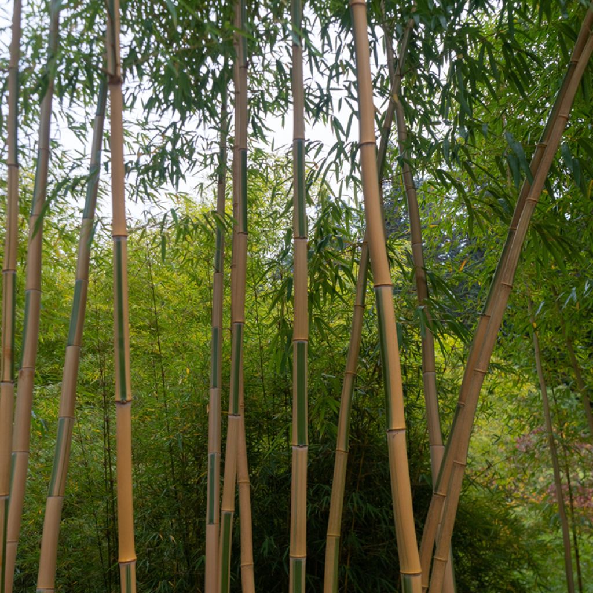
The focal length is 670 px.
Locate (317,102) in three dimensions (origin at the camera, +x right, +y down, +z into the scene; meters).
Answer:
(0.09, -0.82, 2.82)

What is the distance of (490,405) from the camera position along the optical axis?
4527 mm

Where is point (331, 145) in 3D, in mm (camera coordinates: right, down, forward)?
(144, -624, 2754)

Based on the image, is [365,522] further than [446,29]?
Yes

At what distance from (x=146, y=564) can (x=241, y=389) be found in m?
1.86

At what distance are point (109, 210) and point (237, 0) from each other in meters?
2.05

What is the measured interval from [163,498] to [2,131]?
7.45 ft

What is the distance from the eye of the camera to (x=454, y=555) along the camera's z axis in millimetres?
4078

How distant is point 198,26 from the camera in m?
2.45

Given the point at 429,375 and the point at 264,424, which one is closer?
the point at 429,375

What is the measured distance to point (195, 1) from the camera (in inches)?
86.4

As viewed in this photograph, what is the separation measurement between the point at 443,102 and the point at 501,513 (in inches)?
111

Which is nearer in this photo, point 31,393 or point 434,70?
point 31,393

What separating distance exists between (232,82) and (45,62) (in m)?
0.91

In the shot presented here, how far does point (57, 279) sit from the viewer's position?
4.86 m

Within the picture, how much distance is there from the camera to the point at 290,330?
2977 mm

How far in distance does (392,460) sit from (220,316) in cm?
108

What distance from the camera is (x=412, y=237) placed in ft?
8.41

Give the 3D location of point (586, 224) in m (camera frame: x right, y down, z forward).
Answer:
(1.46, -0.36, 3.35)

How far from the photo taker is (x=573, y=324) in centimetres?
411

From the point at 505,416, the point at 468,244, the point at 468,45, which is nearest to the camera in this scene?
the point at 468,45

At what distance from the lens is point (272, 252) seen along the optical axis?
13.3 feet

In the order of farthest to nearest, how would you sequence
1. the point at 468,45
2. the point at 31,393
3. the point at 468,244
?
the point at 468,244 > the point at 468,45 > the point at 31,393
